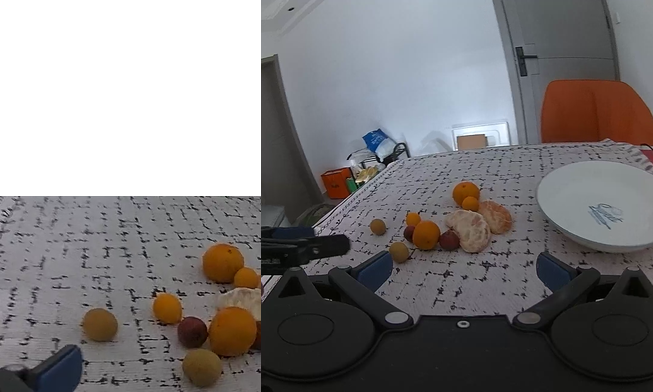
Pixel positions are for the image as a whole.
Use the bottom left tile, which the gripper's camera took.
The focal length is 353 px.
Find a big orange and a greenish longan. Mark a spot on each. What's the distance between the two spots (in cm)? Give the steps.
Big orange: at (223, 263), depth ≈ 34.6 cm
Greenish longan: at (202, 367), depth ≈ 23.8 cm
Difference in the image plane ≈ 7.8 cm
Depth difference = 34.6 − 23.8 = 10.8 cm
Distance = √(difference in the image plane² + depth difference²) = √(7.8² + 10.8²) = 13.3 cm
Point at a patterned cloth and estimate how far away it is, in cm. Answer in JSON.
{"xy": [102, 244], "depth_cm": 38.9}
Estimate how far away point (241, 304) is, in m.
0.314
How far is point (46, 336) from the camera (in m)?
0.256
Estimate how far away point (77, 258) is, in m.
0.358
